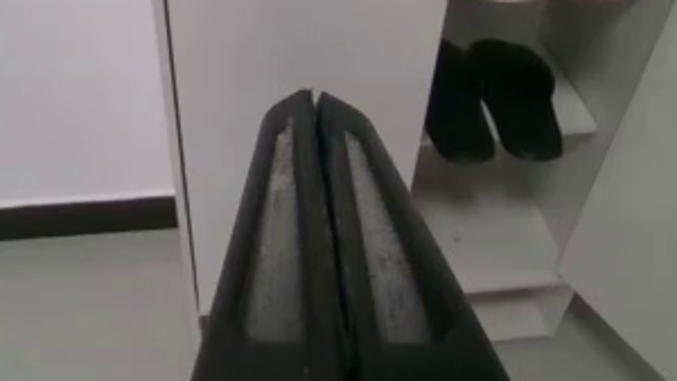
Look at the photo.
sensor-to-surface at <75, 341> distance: 90.8 centimetres
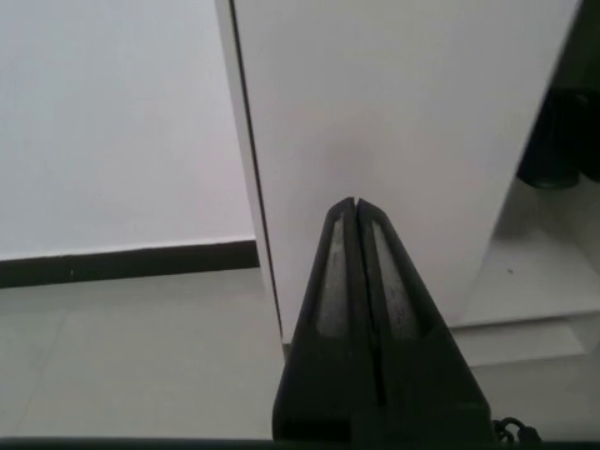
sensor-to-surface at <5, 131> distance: 53.1 centimetres
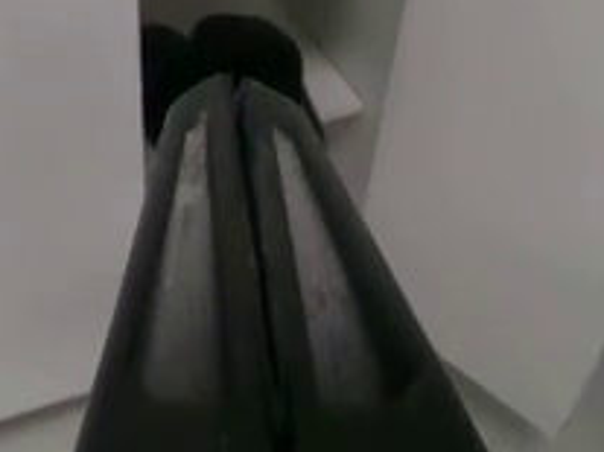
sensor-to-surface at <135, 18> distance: 54.1 centimetres
